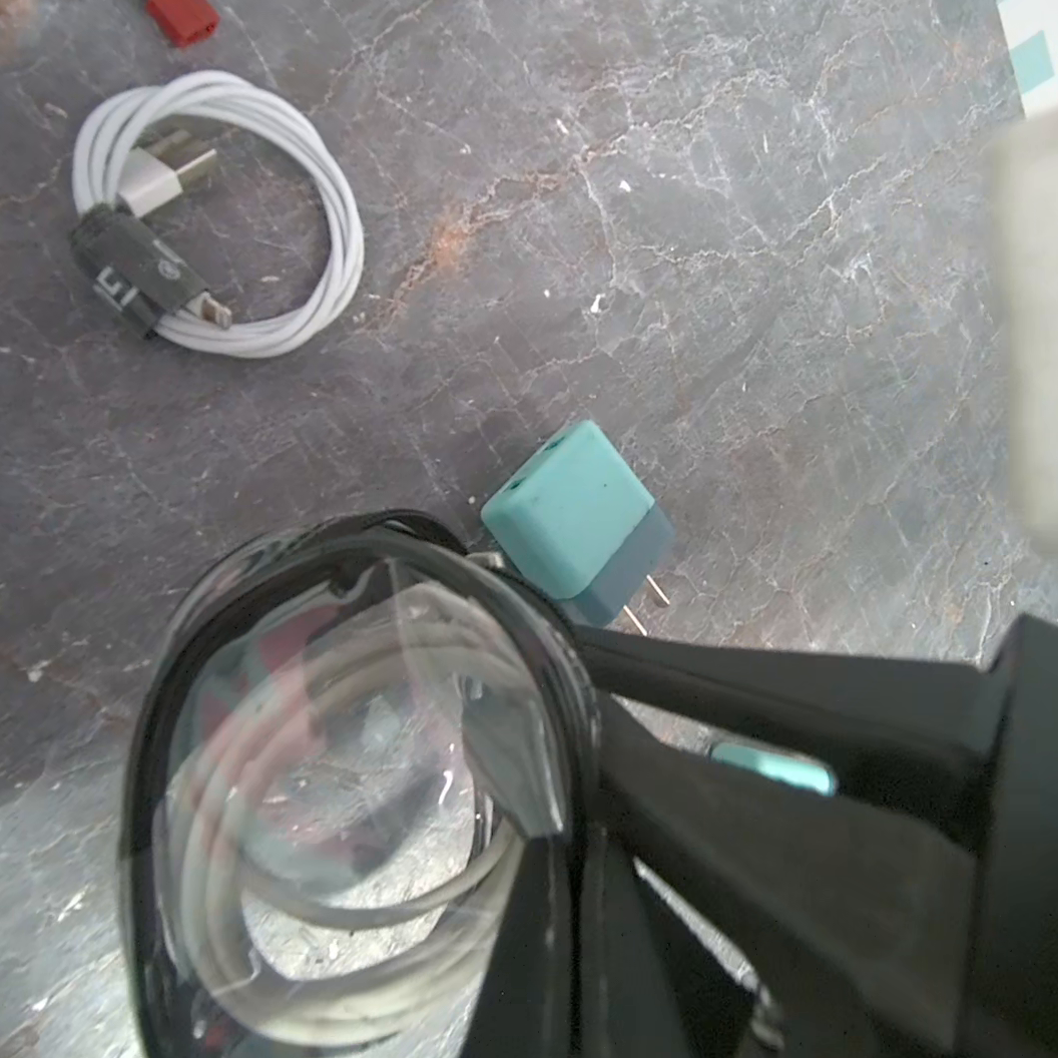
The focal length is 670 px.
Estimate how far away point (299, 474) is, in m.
0.181
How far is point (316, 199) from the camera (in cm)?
19.1
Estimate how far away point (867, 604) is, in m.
0.297
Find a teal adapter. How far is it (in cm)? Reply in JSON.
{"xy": [575, 521], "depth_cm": 19.3}
